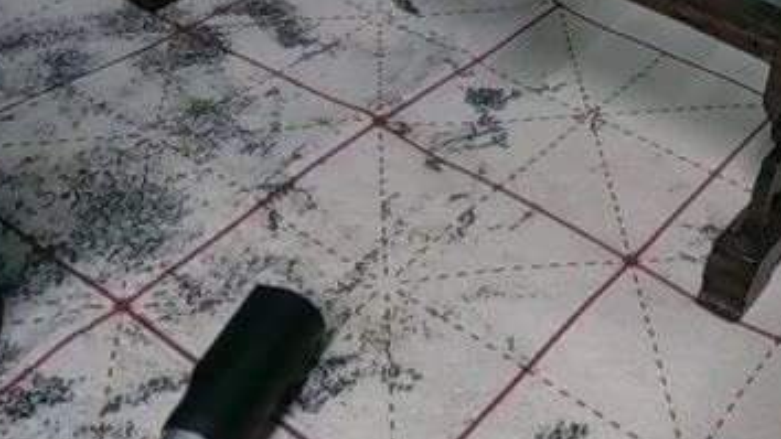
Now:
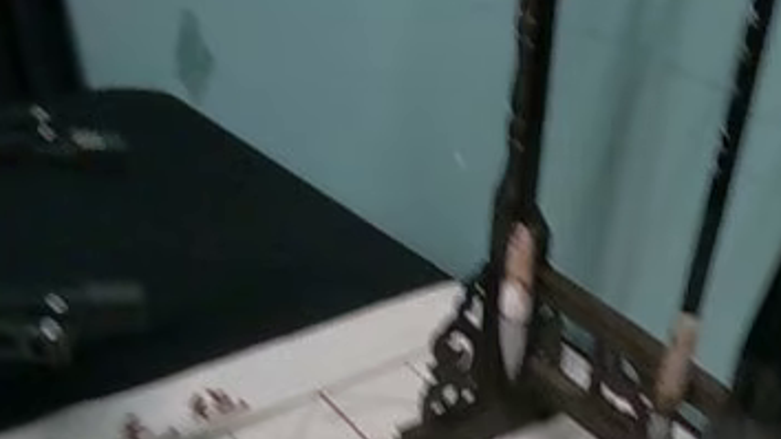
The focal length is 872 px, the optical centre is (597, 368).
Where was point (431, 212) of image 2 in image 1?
out of view
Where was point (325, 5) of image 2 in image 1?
out of view
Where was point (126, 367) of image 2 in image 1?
out of view
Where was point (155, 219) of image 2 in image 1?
out of view
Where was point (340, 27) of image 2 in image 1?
out of view
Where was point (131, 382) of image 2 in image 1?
out of view
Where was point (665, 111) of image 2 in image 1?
out of view
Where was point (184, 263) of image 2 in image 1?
out of view
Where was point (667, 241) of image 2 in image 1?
out of view
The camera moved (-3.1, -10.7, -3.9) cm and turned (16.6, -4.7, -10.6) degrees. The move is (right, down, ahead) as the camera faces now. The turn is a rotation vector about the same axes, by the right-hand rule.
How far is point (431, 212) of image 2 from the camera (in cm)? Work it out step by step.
In image 1: out of view, so can't triangulate
Estimated depth ≈ 64.9 cm
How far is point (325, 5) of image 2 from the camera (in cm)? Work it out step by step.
In image 1: out of view, so can't triangulate
Estimated depth ≈ 64.4 cm
